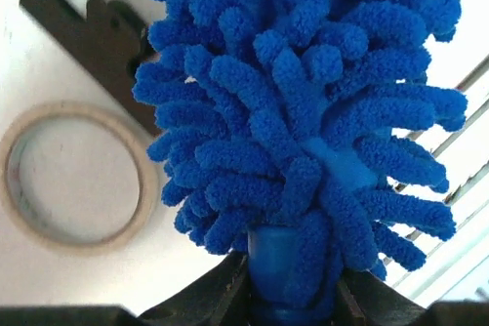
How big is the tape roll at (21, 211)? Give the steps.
True size: about 9.3 cm
Edges: (1, 140), (149, 215)
Size in the image = sqrt((149 - 1)^2 + (215 - 140)^2) = 166 px
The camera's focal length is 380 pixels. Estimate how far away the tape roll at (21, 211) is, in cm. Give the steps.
Distance = focal length * true size / size in the image = 380 * 9.3 / 166 = 21.3 cm
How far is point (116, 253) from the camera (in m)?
0.244
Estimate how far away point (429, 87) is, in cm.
10.2
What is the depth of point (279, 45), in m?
0.095
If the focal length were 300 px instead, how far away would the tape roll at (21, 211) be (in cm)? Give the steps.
Distance = focal length * true size / size in the image = 300 * 9.3 / 166 = 16.8 cm
